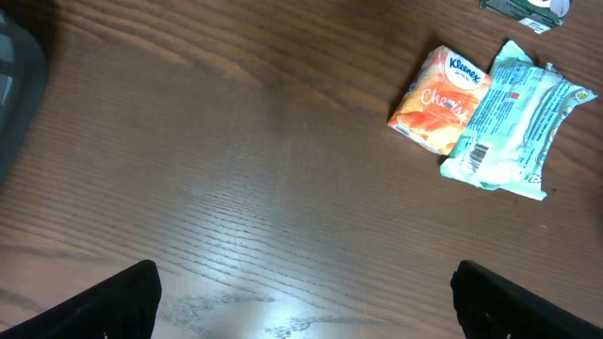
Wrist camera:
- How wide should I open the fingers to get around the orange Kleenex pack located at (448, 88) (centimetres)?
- about 5.3 cm
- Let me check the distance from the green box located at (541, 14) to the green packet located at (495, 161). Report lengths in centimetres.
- about 12.6 cm
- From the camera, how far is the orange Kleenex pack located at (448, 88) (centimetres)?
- about 24.0 cm
